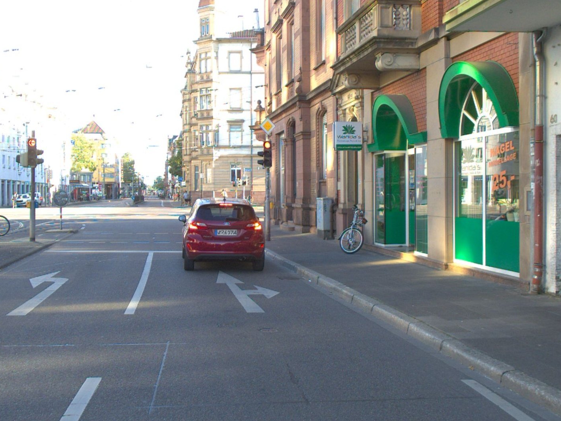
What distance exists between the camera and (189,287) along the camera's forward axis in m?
10.8

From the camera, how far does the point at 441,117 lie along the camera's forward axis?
12.4 meters

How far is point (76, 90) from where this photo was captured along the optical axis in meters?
26.8

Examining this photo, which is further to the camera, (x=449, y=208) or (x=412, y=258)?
(x=412, y=258)

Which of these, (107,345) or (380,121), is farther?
(380,121)

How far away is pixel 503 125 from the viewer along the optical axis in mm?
10346

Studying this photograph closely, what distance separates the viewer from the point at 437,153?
1286 cm

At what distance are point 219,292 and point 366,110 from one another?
8419 millimetres

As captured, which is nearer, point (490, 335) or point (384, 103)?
point (490, 335)

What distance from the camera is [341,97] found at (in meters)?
19.4

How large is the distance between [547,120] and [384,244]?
6.84 m

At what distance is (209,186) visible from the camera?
7158cm

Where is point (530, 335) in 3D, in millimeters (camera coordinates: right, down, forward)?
(2613, 1241, 6899)

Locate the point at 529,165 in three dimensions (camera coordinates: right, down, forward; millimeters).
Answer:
(3794, -660, 9997)

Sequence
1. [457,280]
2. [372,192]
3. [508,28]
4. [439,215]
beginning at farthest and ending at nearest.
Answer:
[372,192]
[439,215]
[457,280]
[508,28]

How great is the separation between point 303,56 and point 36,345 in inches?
733

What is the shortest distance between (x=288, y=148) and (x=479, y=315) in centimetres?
1900

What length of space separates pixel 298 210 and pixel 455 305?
15519 mm

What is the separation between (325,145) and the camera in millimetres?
22767

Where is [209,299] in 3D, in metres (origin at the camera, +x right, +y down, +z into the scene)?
(-1.06, 1.26, 9.61)

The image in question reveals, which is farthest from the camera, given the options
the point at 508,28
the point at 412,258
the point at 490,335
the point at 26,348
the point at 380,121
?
the point at 380,121

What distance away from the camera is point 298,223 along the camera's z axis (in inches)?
972

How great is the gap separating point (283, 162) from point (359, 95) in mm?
11396
